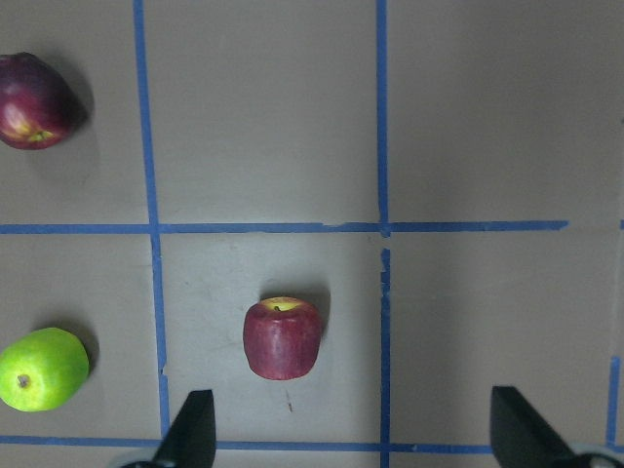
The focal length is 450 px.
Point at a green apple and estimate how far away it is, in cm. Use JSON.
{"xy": [44, 366], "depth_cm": 43.0}
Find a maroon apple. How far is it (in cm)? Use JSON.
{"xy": [283, 331], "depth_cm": 40.8}
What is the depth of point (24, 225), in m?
0.476
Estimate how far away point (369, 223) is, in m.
0.464
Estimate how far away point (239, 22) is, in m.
0.444
